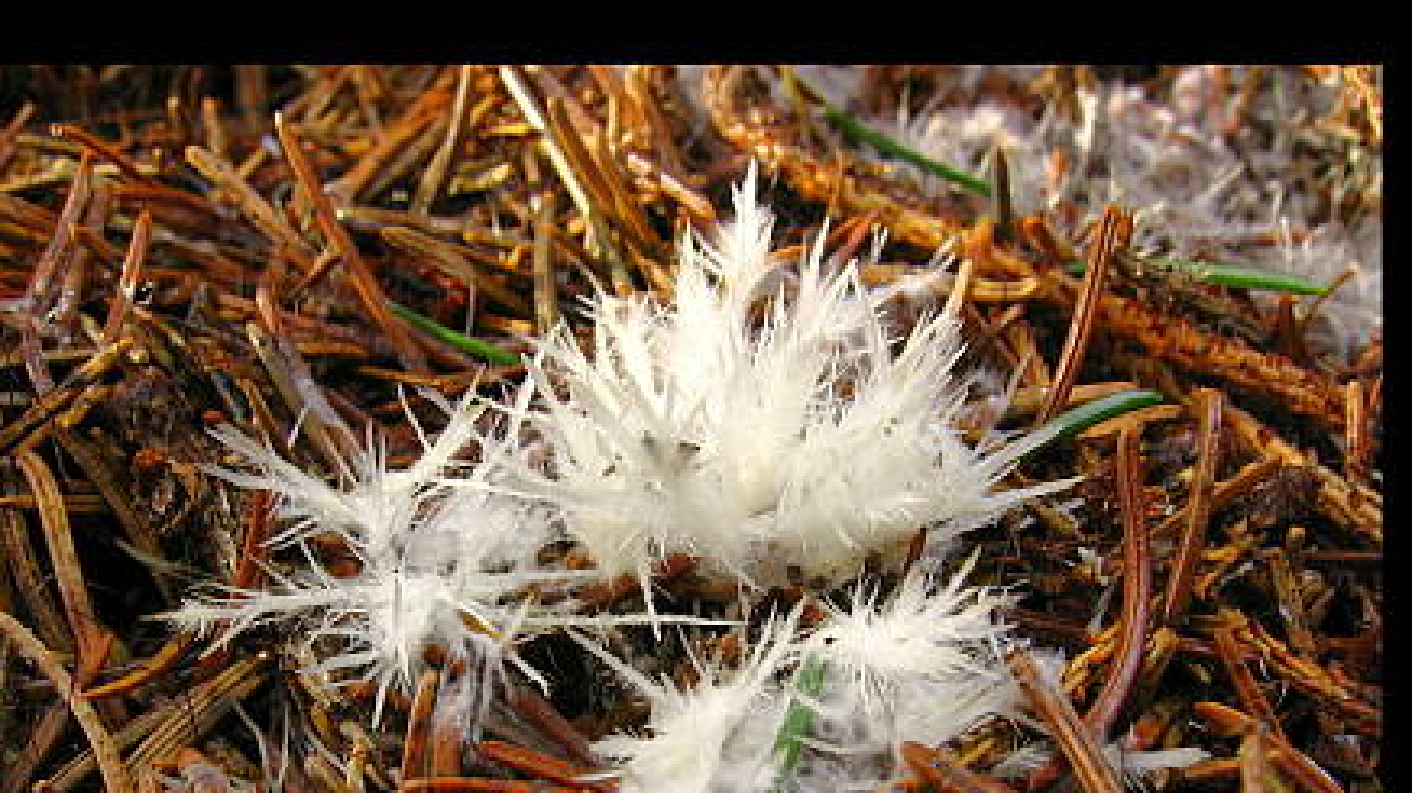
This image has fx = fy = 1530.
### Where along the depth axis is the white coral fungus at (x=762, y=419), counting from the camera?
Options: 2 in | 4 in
4 in

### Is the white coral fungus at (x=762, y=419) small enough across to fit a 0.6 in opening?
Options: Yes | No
No

